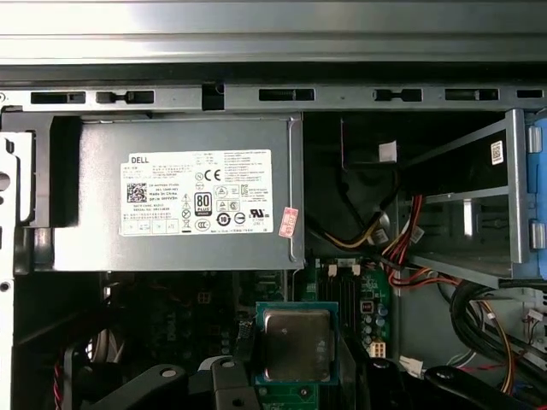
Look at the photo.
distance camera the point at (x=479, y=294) Roughly 25.0 centimeters
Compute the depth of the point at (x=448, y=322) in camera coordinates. Roughly 32.1 centimeters
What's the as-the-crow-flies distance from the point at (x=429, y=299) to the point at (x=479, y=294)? Roughly 7.5 centimeters
